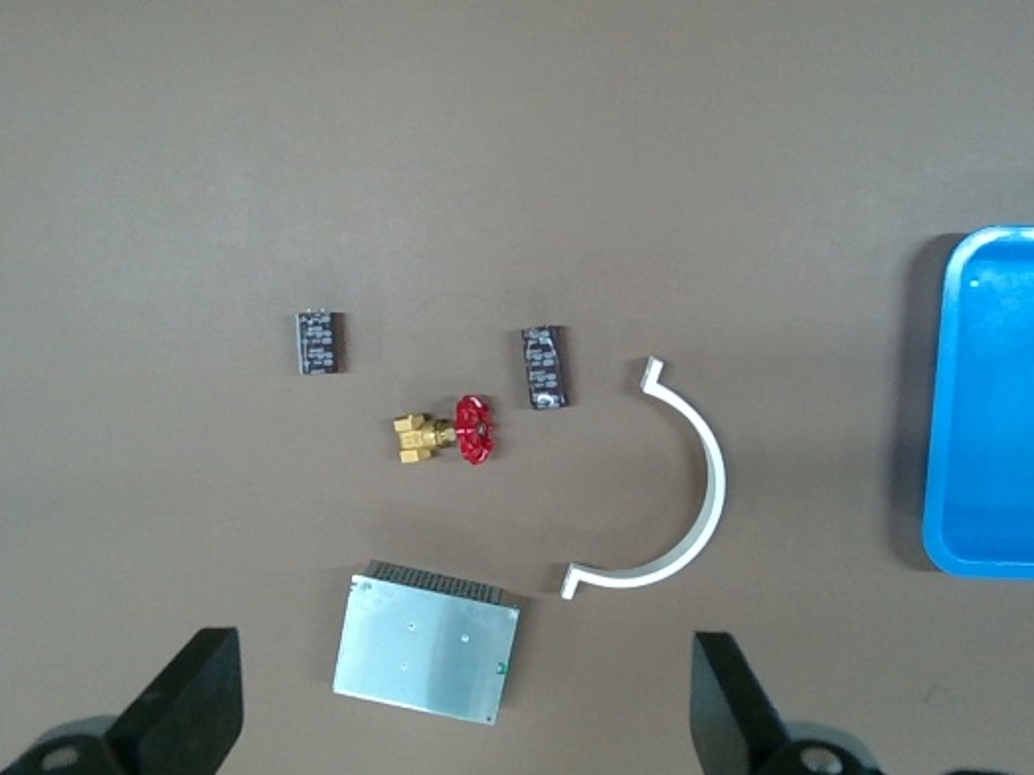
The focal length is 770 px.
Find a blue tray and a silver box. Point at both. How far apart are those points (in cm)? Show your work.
Blue tray: pixel (1033, 485), depth ~ 59.6 cm
Silver box: pixel (426, 637), depth ~ 58.4 cm
Difference across the image ~ 48.8 cm
Depth difference = 59.6 - 58.4 = 1.2 cm
Total distance = sqrt(difference across the image**2 + depth difference**2) = sqrt(48.8**2 + 1.2**2) = 48.8 cm
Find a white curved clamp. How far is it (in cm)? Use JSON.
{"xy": [677, 558], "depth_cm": 58.7}
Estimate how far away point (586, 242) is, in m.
0.584
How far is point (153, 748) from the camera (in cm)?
11.5
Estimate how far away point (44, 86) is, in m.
0.578
